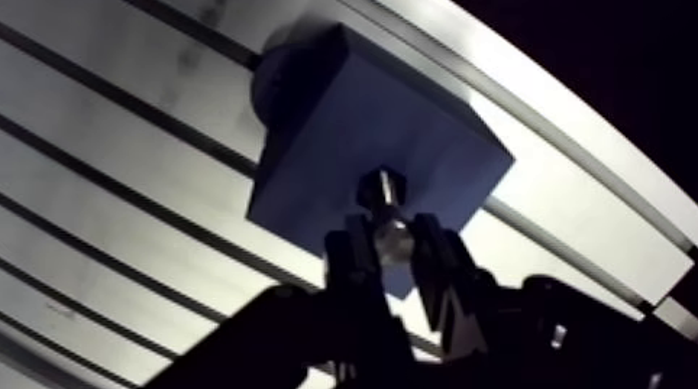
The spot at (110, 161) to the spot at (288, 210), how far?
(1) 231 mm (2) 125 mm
2
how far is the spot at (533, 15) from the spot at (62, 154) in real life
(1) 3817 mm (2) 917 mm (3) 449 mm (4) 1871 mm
2
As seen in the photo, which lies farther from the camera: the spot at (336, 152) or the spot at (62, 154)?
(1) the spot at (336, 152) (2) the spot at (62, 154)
2
